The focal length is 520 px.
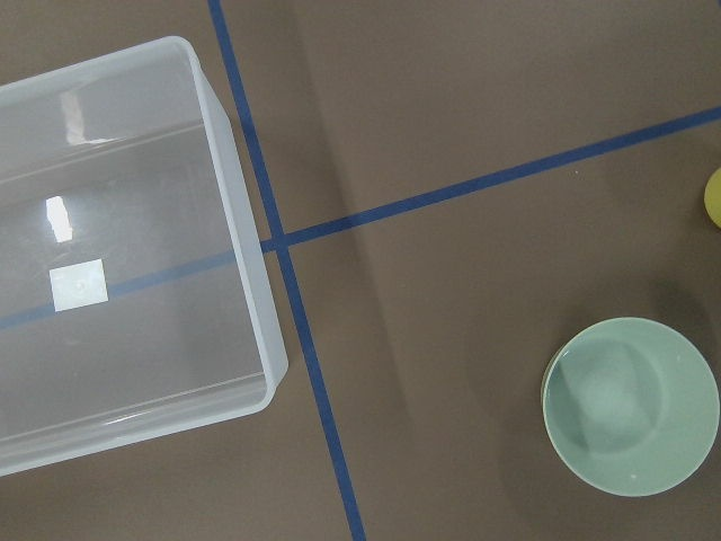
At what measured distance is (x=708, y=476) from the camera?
1.301 feet

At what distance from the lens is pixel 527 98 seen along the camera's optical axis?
1.384 feet

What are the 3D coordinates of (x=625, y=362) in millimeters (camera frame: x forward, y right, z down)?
(404, 204, 68)

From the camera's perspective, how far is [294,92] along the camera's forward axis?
431mm

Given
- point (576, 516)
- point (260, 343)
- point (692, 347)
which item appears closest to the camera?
point (260, 343)

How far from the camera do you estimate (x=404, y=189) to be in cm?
42.1

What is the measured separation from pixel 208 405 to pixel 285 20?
0.32 metres

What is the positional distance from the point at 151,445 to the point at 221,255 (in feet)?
0.53

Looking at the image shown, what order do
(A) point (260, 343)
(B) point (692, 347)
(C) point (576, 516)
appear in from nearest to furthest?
(A) point (260, 343) → (B) point (692, 347) → (C) point (576, 516)

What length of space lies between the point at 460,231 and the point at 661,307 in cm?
16.6

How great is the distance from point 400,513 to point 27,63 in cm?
48.3

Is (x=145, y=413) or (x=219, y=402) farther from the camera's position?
(x=145, y=413)

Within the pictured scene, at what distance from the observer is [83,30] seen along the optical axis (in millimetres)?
444

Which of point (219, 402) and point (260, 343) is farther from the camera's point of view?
point (219, 402)

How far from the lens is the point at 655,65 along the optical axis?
419mm

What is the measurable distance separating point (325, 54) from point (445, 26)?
0.332ft

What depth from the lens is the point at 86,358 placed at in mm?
423

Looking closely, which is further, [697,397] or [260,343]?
[697,397]

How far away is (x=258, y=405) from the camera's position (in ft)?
1.03

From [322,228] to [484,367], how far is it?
0.17 m

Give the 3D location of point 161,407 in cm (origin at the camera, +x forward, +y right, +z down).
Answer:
(41.7, -15.9, 10.6)

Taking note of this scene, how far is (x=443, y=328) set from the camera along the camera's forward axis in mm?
412

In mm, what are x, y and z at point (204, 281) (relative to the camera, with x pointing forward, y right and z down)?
(423, -126, 6)
